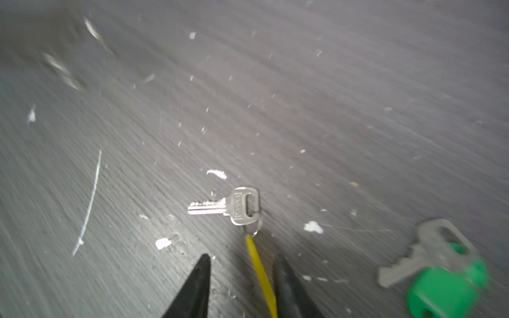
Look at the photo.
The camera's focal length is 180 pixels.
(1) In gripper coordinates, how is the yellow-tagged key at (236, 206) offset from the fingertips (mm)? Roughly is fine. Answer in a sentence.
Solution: The hand-frame displacement from the fingertips to the yellow-tagged key at (236, 206) is 3mm to the left, 2mm up and 40mm forward.
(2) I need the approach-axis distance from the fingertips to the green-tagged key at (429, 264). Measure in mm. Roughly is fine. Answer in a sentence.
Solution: The axial distance from the jaws to the green-tagged key at (429, 264) is 5mm.
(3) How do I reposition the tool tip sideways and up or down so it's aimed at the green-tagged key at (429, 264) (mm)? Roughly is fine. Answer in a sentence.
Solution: Relative to where the gripper currently aims, the green-tagged key at (429, 264) lies 111mm to the right and 10mm down.
